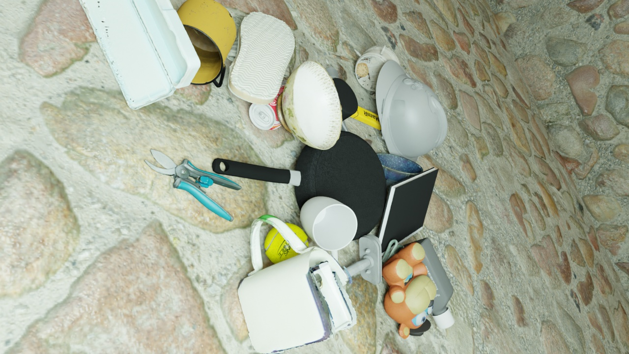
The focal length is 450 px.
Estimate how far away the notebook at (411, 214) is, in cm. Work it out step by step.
Edges: (436, 168), (382, 251)
True size ≈ 20.3 cm
Apparent size = √((436 − 382)² + (251 − 168)²) = 99 px
Distance = focal length × true size / apparent size = 450 × 20.3 / 99 = 92.3 cm
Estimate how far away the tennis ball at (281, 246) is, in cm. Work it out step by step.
Edges: (265, 252), (307, 236)
True size ≈ 6.8 cm
Apparent size = √((307 − 265)² + (252 − 236)²) = 45 px
Distance = focal length × true size / apparent size = 450 × 6.8 / 45 = 68.0 cm
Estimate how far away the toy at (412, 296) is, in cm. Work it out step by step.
Edges: (395, 253), (421, 334)
True size ≈ 15.4 cm
Apparent size = √((421 − 395)² + (334 − 253)²) = 85 px
Distance = focal length × true size / apparent size = 450 × 15.4 / 85 = 81.5 cm
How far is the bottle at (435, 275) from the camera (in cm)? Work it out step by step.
Edges: (428, 238), (446, 328)
True size ≈ 18.2 cm
Apparent size = √((446 − 428)² + (328 − 238)²) = 92 px
Distance = focal length × true size / apparent size = 450 × 18.2 / 92 = 89.0 cm
